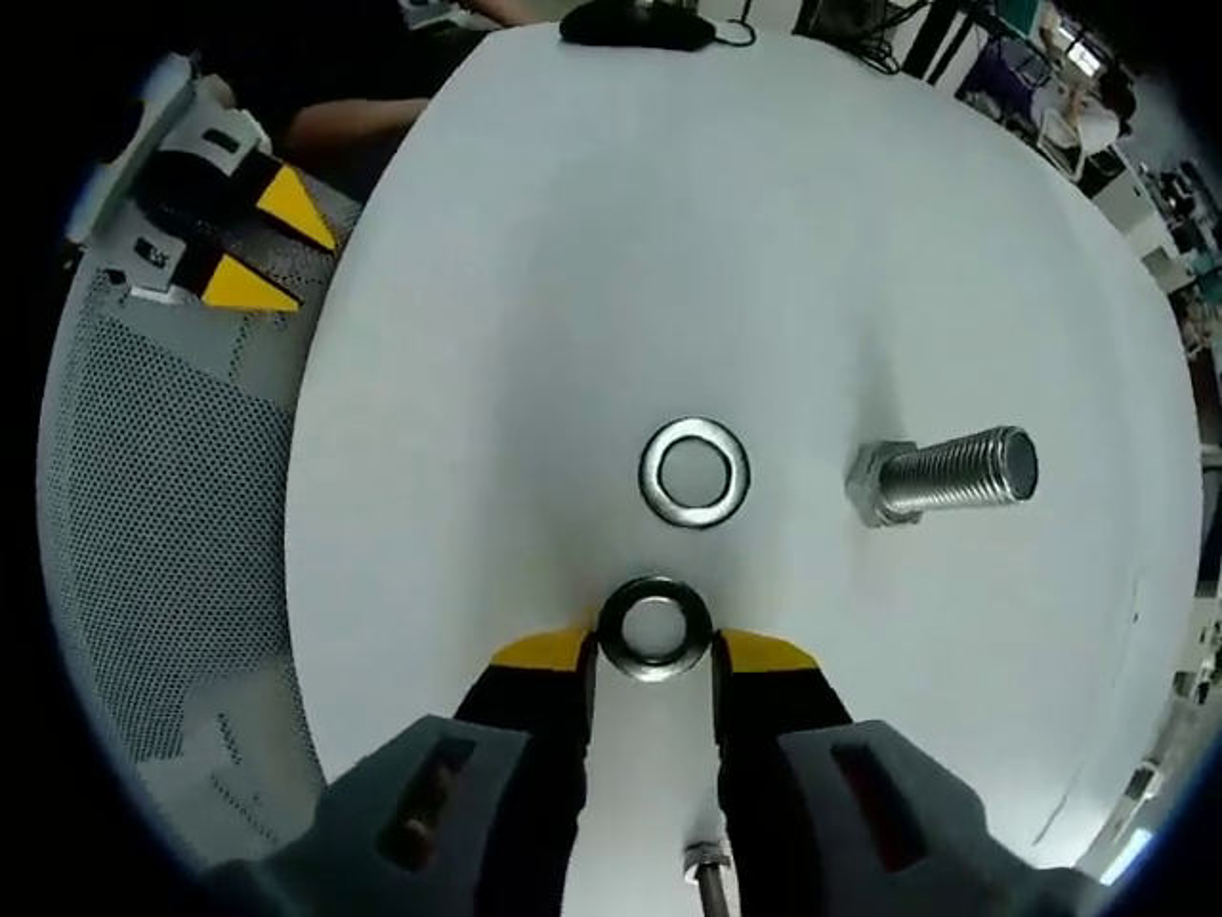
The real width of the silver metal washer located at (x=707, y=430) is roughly 4 cm.
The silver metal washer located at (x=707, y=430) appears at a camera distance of 13 cm.
